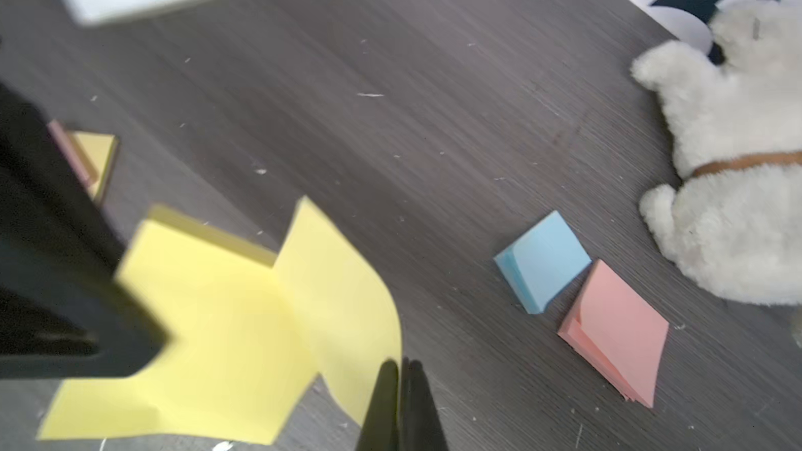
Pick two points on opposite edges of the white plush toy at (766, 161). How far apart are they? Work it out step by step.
Physical size ≈ 22.7 cm
Edges: (760, 304), (774, 1)
Apparent size = √((774 − 760)² + (304 − 1)²) = 303 px
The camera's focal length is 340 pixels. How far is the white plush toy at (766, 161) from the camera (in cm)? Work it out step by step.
Distance = focal length × physical size / apparent size = 340 × 22.7 / 303 = 25.5 cm
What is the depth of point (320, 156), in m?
0.29
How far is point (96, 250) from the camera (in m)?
0.11
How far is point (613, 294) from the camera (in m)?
0.29
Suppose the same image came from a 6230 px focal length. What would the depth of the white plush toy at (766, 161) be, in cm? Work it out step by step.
Distance = focal length × physical size / apparent size = 6230 × 22.7 / 303 = 466.7 cm
